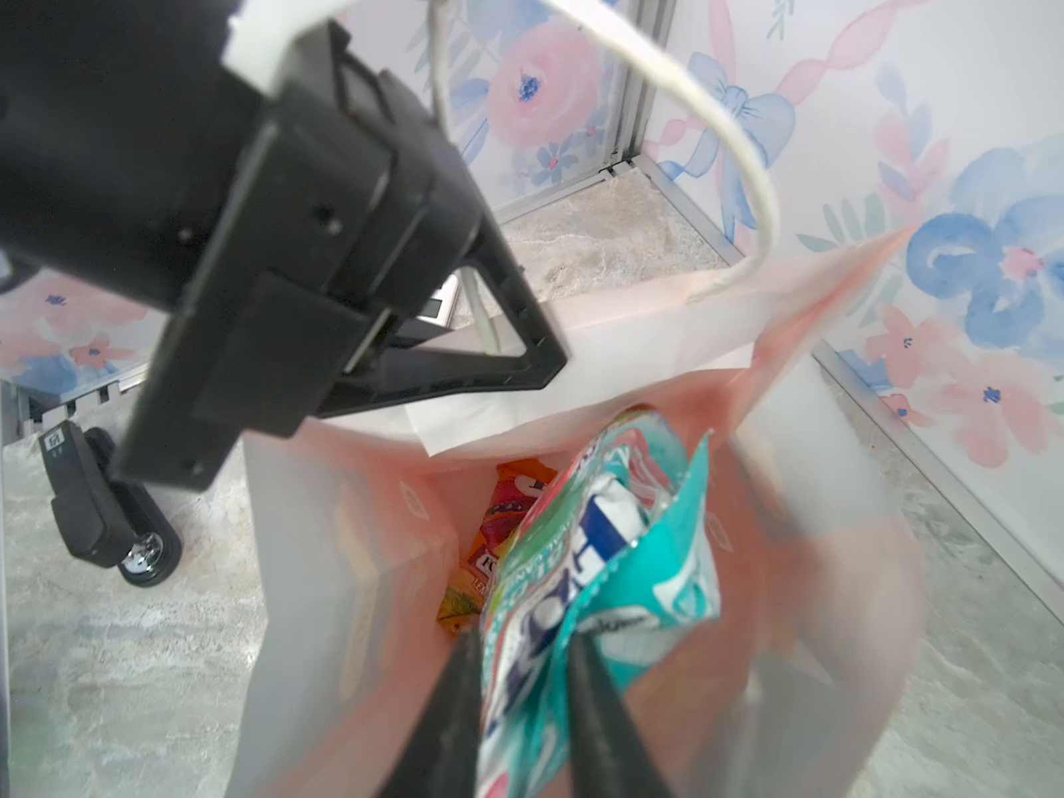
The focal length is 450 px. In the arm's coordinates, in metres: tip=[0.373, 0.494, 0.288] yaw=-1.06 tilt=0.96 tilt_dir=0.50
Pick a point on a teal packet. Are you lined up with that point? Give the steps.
Teal packet: at (605, 569)
Spot straight below the gripper: (519, 654)
Error right in the picture ~ 0.016 m
Error up in the picture ~ 0.013 m
Picture right, in the arm's axes = (cos(yaw), sin(yaw)) = (cos(-1.06), sin(-1.06)) = (0.489, -0.872)
Picture up, in the arm's axes = (-sin(yaw), cos(yaw)) = (0.872, 0.489)
Move = error right * picture right + error up * picture up = 0.016 * (0.489, -0.872) + 0.013 * (0.872, 0.489) = (0.019, -0.008) m
Target = tip + move = (0.373, 0.494) + (0.019, -0.008) = (0.392, 0.486) m
Length of the move = sqrt(0.019**2 + (-0.008)**2) = 0.021 m
Lined up (within 0.02 m)? 0.021 >= 0.02, so no
